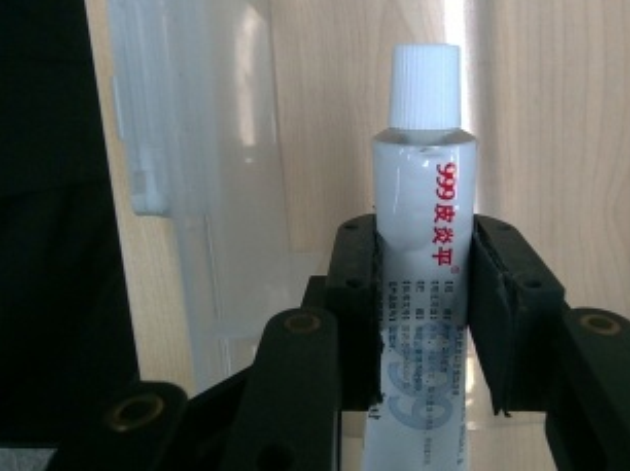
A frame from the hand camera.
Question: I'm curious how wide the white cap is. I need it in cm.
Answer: 1.4 centimetres

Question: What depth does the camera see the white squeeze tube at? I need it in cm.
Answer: 8.9 centimetres

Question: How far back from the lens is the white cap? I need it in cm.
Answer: 9.1 centimetres

